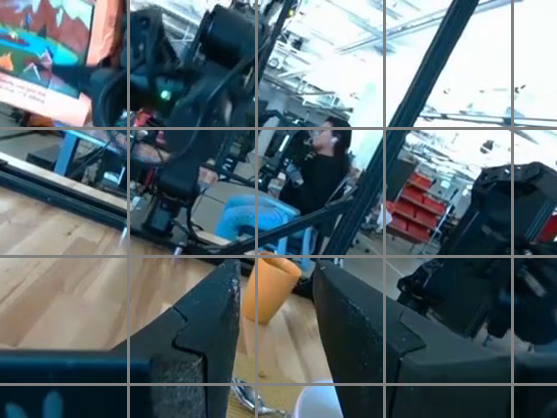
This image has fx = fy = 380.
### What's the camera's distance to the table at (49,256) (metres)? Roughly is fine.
about 0.5 m

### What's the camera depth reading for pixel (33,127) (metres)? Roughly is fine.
about 4.1 m

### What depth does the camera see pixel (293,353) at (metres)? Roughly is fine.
about 0.6 m

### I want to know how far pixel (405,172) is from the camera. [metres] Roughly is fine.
about 5.3 m

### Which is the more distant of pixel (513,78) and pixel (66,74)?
pixel (513,78)

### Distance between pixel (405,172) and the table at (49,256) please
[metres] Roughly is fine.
about 5.2 m

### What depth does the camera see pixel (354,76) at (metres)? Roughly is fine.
about 5.3 m

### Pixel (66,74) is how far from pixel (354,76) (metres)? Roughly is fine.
about 5.3 m

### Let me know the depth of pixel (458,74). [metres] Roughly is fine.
about 5.0 m

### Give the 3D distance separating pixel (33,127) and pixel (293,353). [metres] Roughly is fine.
about 4.7 m

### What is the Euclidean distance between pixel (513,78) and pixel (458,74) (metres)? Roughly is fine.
about 0.6 m

